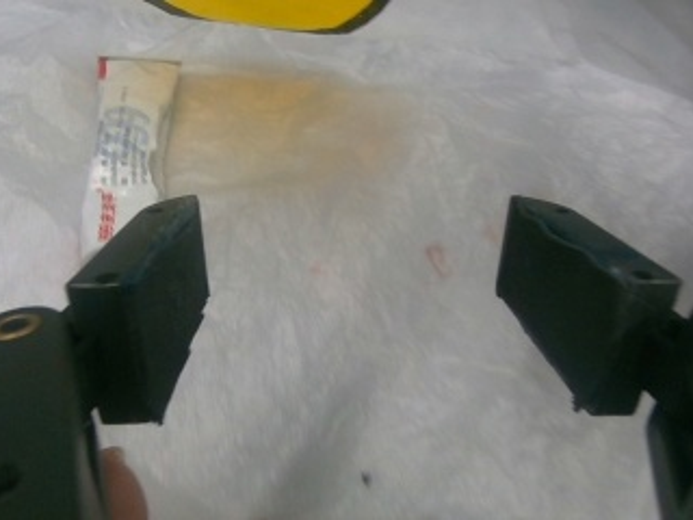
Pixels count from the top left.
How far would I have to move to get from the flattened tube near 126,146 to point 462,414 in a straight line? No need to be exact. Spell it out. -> fourteen centimetres
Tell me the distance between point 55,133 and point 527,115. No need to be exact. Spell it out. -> twenty centimetres
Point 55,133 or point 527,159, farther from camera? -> point 527,159
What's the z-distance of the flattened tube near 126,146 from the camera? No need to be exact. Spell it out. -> sixteen centimetres
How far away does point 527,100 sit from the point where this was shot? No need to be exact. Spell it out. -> twenty-four centimetres
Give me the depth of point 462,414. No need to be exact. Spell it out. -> fourteen centimetres
